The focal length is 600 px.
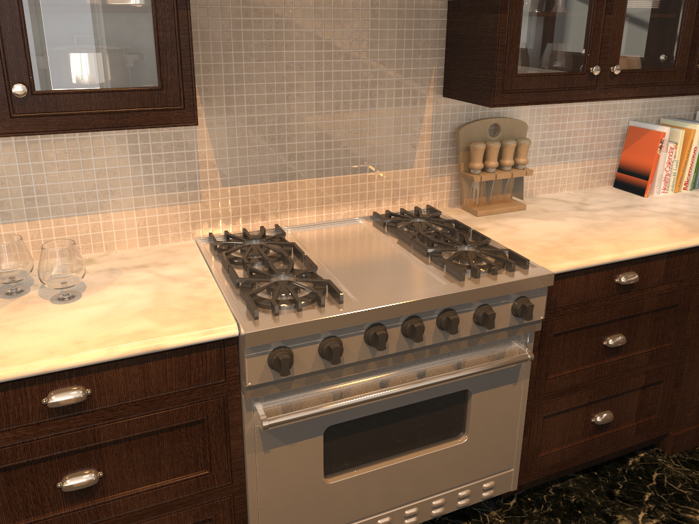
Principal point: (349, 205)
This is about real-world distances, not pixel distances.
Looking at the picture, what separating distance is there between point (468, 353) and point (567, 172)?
1126 millimetres

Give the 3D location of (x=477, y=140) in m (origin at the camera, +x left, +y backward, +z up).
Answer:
(-0.48, -2.24, 0.24)

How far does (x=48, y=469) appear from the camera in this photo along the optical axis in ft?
4.54

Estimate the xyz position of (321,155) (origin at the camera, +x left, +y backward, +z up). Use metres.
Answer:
(0.10, -2.08, 0.17)

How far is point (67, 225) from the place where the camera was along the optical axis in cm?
182

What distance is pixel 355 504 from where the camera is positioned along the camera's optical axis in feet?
5.76

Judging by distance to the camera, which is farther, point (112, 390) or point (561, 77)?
point (561, 77)

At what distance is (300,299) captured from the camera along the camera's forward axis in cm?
150

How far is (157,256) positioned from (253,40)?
0.73 m

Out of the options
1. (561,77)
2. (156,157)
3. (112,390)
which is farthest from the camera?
(561,77)

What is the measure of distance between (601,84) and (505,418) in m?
1.18

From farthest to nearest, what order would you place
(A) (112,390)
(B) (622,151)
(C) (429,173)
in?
(B) (622,151) > (C) (429,173) > (A) (112,390)

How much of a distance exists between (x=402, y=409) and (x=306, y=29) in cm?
121

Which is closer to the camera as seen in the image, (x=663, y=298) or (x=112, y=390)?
(x=112, y=390)

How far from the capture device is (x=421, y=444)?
71.5 inches

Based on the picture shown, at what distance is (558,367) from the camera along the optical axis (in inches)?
77.8

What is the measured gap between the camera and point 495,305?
5.59ft

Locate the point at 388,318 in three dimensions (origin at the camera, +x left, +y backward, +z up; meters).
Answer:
(-0.10, -1.57, -0.30)

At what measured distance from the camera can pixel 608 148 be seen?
8.53 feet

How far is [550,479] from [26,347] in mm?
1822

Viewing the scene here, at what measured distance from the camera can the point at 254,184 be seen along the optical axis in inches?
79.2

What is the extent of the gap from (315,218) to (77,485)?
3.55ft

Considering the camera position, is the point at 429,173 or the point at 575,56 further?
the point at 429,173
